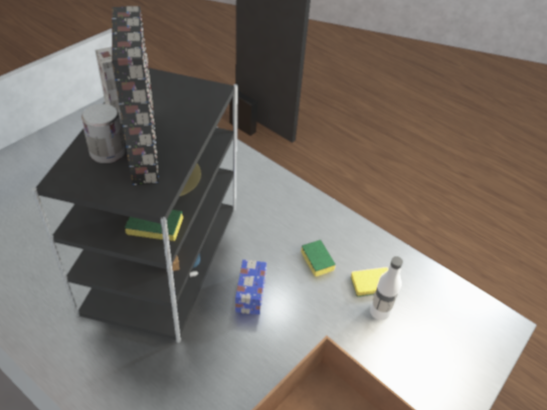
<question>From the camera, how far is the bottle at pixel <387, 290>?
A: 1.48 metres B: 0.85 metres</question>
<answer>A</answer>
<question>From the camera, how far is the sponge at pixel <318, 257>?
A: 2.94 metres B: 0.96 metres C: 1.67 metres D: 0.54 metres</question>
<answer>C</answer>
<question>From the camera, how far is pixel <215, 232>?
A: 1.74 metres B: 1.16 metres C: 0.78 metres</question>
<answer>A</answer>
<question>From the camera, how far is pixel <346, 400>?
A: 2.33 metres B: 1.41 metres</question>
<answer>B</answer>
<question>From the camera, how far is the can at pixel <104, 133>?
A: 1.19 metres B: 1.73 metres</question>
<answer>A</answer>
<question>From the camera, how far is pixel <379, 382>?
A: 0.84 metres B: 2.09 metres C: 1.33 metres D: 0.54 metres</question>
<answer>C</answer>
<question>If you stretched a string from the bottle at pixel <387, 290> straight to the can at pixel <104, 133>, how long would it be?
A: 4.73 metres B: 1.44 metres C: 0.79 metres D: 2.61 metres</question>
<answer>C</answer>
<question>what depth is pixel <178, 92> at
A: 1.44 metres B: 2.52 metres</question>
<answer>A</answer>
